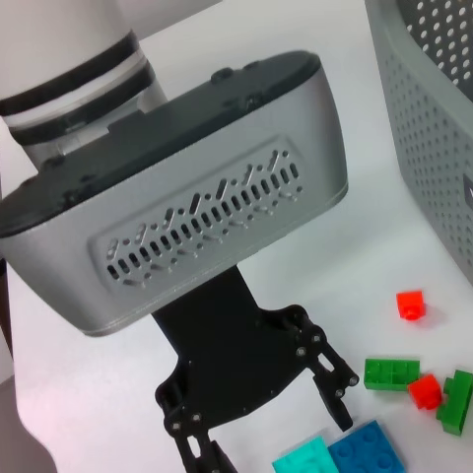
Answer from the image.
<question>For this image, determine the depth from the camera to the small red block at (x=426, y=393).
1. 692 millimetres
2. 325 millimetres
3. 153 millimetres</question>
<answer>2.</answer>
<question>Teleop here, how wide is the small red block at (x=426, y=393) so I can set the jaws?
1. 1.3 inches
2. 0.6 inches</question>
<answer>2.</answer>
